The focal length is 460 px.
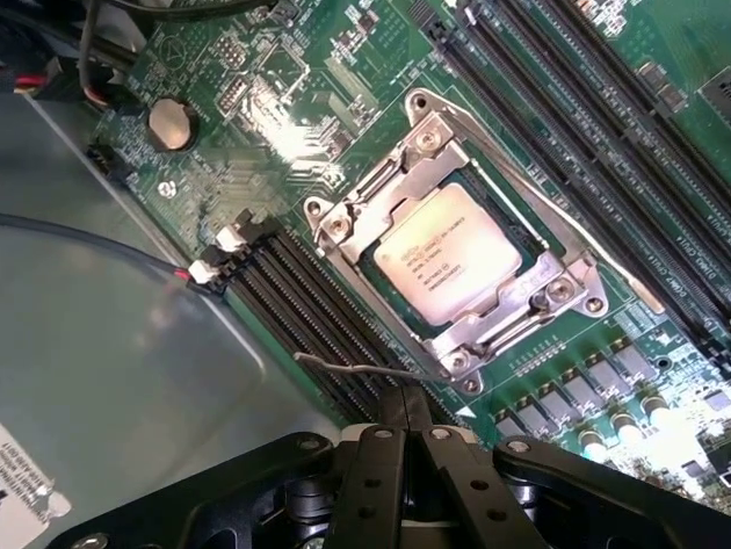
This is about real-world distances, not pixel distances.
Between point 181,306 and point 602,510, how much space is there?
166 mm

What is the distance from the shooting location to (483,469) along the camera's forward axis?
0.302ft

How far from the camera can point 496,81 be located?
0.152 metres

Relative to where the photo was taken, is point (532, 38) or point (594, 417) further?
point (594, 417)

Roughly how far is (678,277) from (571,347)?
1.67 inches

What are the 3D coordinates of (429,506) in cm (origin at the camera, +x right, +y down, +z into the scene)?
(1.4, 5.1, 9.9)

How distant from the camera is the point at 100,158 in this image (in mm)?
199

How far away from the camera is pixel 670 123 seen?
0.458 ft

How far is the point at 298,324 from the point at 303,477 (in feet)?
0.337

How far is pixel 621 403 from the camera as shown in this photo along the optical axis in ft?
0.555

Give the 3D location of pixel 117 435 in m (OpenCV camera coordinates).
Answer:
(-0.076, 0.050, 0.138)

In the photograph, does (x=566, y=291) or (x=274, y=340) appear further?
(x=274, y=340)

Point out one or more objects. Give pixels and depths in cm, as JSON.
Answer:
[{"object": "cpu", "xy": [443, 253], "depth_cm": 16.7}]

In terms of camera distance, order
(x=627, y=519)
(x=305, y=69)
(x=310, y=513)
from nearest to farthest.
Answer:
1. (x=627, y=519)
2. (x=310, y=513)
3. (x=305, y=69)

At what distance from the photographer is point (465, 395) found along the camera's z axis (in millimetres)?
188

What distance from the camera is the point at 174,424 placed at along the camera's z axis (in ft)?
0.509

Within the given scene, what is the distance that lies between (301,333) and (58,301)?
90mm

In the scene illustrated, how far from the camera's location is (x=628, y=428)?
0.162m
